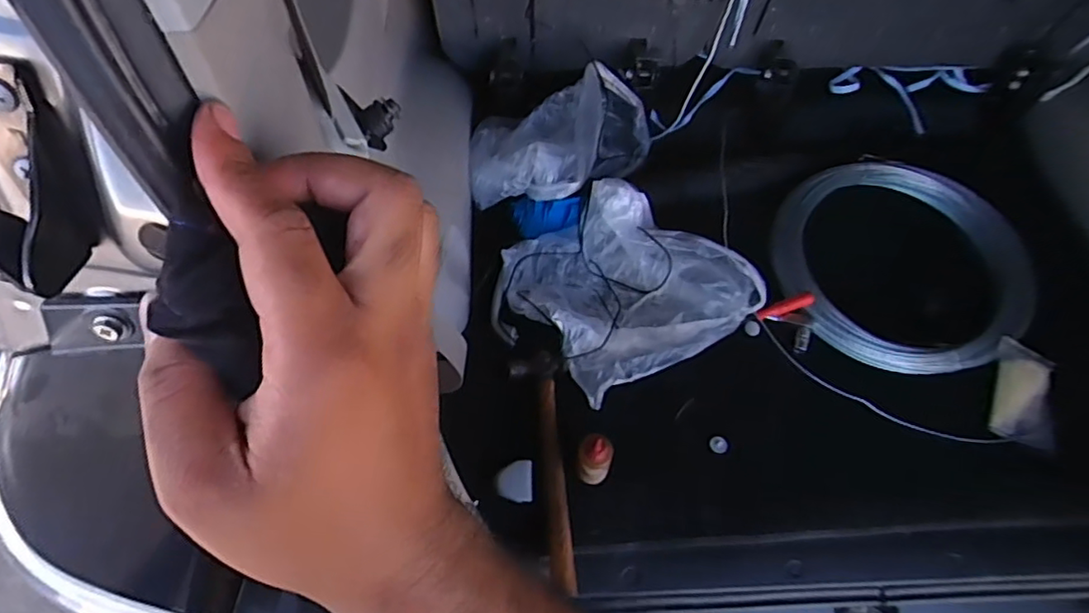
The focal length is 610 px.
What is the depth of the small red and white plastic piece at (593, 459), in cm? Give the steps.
Opposite edges: (595, 433), (595, 485)
Physical size ≈ 6.8 cm
Size in pixels = 485 − 433 = 52 px
Depth = focal length × physical size ÷ size in pixels = 610 × 6.8 ÷ 52 = 79.8 cm
